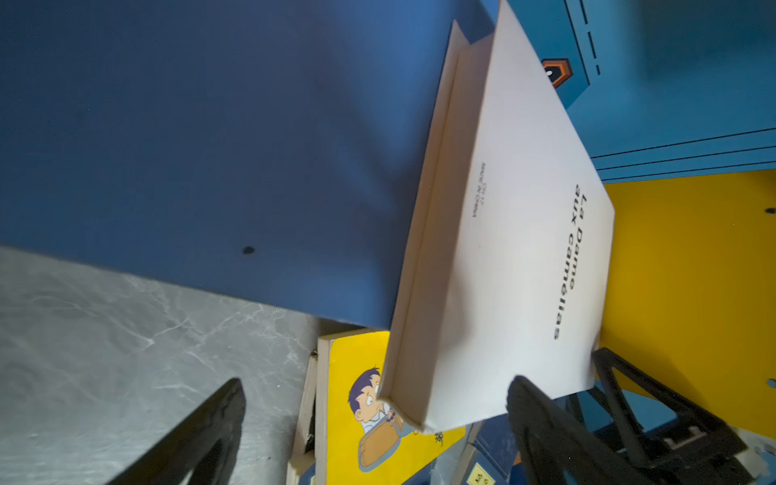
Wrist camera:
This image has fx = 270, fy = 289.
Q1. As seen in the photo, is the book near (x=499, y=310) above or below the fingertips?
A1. above

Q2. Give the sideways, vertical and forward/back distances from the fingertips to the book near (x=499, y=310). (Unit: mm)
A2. right: 59 / up: 1 / forward: 39

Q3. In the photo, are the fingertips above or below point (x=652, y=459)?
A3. above

